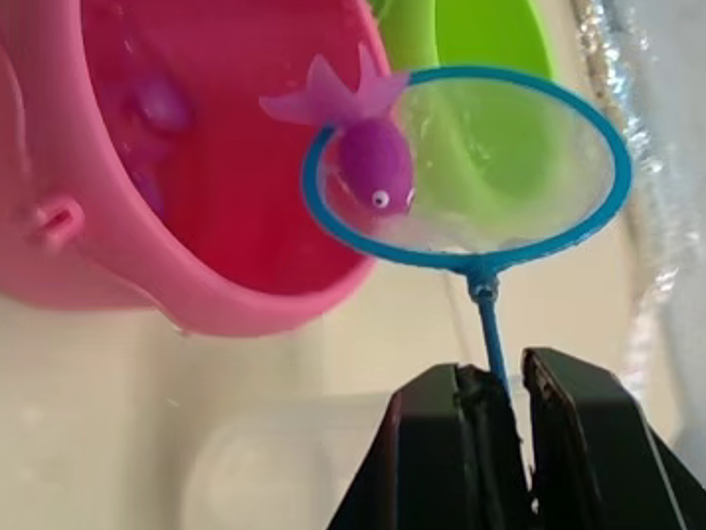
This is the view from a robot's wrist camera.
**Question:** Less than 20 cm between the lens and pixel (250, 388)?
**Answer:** no

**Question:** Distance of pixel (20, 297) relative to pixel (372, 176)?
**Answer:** 12 cm

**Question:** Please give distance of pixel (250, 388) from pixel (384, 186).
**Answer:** 16 cm

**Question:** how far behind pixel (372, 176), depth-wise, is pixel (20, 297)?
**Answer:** 5 cm

